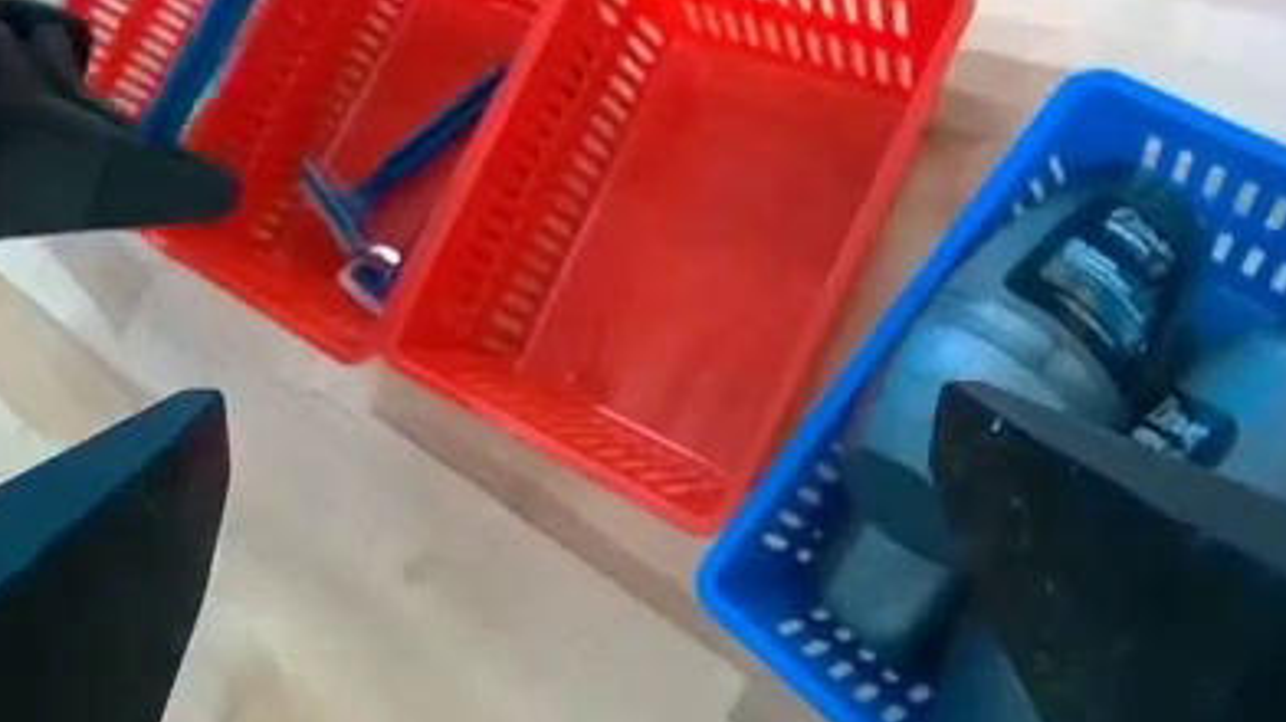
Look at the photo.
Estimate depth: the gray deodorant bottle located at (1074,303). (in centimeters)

Around 21.5 centimetres

